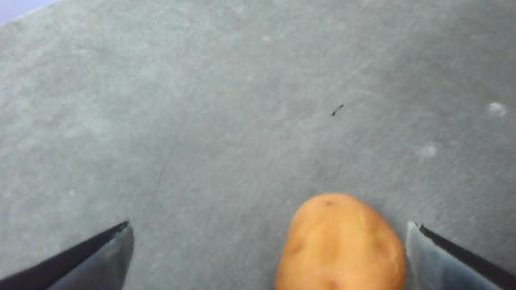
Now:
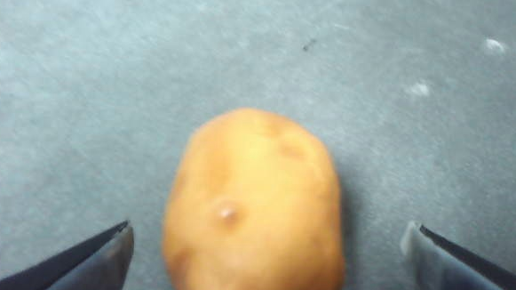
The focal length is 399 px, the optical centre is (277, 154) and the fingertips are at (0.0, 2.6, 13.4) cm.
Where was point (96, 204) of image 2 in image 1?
[177, 246]
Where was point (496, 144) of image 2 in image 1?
[489, 201]
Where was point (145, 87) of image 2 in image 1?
[208, 151]
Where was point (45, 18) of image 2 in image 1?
[131, 90]
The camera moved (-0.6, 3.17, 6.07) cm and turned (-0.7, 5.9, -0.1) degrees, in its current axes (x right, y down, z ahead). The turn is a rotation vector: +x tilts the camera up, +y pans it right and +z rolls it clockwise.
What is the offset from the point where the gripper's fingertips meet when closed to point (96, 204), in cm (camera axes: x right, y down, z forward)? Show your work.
In image 1: (177, 246)
Lens distortion: small
Without the rotation = (177, 246) rotated by (0.7, -5.9, 0.1) degrees = (132, 244)
Disparity in y = 244 - 204 = 40 px
Pixels from centre = 244 - 154 = 90 px
Depth = (focal length * move down - pixels from centre * move ahead) / disparity = (399 * 3.17 - 90 * 6.07) / 40 = (1264.83 - 546.3) / 40 = 718.53 / 40 = 18.0 cm
Right of the camera = (x - centre x) * depth / focal length = (96 - 277) * 18.0 / 399 = -8.2 cm
Down from the camera = (y - centre y) * depth / focal length = (204 - 154) * 18.0 / 399 = 2.3 cm
Offset = (right, down, depth) - fingertips = (-8.2, 2.3, 18.0) - (0.0, 2.6, 13.4) = (-8.2, -0.3, 4.6) cm
Would the fingertips close on that exact spot? no
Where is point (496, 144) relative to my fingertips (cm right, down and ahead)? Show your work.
In image 1: (489, 201)
Lens distortion: small
Without the rotation = (489, 201) rotated by (0.7, -5.9, 0.1) degrees = (439, 194)
Disparity in x = 439 - 496 = -57 px
Pixels from centre = 439 - 277 = 162 px
Depth = (focal length * move right - pixels from centre * move ahead) / disparity = (399 * (-0.6) - 162 * 6.07) / (-57) = (-239.4 - 983.34) / (-57) = -1222.74 / (-57) = 21.5 cm
Right of the camera ~ 11.7 cm
Down from the camera ~ -0.5 cm
Offset = (right, down, depth) - fingertips = (11.7, -0.5, 21.5) - (0.0, 2.6, 13.4) = (11.7, -3.1, 8.1) cm
Would the fingertips close on that exact spot? no
